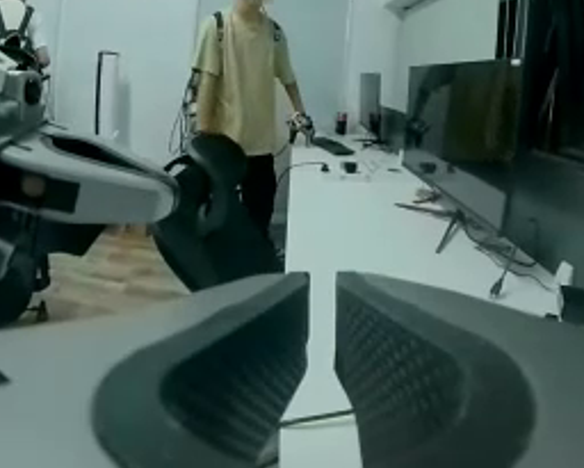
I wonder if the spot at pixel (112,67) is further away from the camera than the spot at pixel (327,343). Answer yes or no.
Yes.
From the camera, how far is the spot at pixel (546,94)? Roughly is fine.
107 cm.
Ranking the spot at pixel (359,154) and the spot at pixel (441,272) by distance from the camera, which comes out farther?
The spot at pixel (359,154) is further.
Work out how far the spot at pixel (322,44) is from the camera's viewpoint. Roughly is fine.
Approximately 221 cm.
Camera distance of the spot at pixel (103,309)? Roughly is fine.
The camera is 166 cm from the spot at pixel (103,309).
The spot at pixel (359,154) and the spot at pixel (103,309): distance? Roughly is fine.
That's roughly 151 cm.
